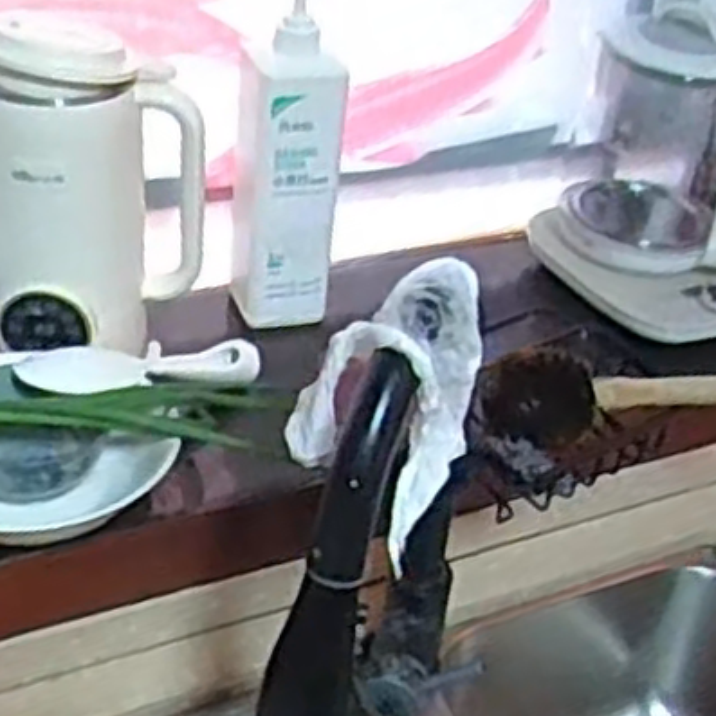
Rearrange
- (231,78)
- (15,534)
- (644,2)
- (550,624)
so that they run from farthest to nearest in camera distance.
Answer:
1. (550,624)
2. (644,2)
3. (231,78)
4. (15,534)

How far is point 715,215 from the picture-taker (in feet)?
3.437

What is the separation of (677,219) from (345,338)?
2.193ft

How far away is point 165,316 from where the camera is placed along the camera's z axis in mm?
1061

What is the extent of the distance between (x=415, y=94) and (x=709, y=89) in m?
0.242

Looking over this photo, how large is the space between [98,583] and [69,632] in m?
0.038

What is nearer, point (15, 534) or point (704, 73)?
point (15, 534)

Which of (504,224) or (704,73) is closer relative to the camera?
(704,73)

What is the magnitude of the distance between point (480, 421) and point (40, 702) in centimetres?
35.1

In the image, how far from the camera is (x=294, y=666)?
22.70 inches

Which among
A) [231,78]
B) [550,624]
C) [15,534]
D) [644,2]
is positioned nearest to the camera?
[15,534]

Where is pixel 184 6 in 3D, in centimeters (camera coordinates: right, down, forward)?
(-12.8, -26.0, 90.8)

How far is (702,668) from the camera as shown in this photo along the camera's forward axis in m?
1.013

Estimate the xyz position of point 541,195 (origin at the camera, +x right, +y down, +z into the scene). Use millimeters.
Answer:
(166, -146, 1095)

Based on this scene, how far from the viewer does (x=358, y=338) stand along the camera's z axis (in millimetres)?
583

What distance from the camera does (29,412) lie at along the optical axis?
30.67 inches

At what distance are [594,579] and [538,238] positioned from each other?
32.0cm

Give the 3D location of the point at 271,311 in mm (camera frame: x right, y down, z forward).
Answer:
(-70, -38, 981)

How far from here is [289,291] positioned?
970 mm

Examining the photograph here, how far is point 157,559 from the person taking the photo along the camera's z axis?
0.851 m

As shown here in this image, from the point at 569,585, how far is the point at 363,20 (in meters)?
0.481

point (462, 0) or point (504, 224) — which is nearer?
point (462, 0)

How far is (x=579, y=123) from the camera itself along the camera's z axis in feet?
3.503
